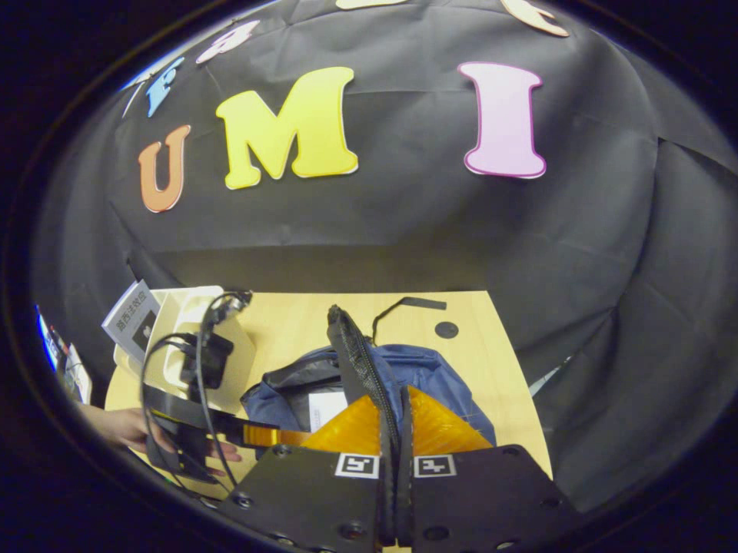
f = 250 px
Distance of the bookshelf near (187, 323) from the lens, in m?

0.406 m.

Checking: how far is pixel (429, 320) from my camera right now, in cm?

58.8 cm.

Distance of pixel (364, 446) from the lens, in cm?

7.6 cm.

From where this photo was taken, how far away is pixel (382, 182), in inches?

19.2 in.

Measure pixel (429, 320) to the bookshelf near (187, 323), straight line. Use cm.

54.8 cm.

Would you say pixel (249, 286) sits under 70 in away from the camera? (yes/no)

Yes.

